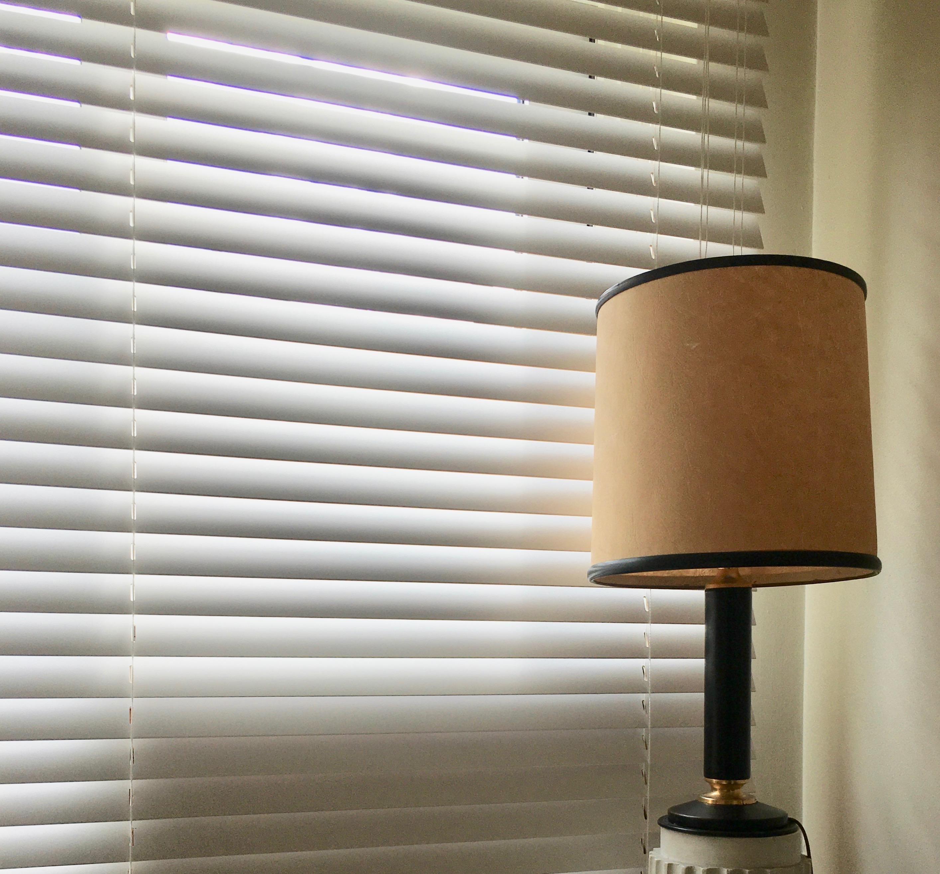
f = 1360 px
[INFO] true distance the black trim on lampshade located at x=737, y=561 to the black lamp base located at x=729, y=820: 1.1 ft
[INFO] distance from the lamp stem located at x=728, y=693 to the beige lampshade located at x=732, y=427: 1.2 ft
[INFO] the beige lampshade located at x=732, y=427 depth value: 5.2 ft
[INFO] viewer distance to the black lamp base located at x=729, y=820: 5.5 ft
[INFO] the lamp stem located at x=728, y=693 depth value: 5.7 ft
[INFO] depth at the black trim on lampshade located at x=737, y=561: 5.1 ft
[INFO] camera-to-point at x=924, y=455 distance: 6.1 ft
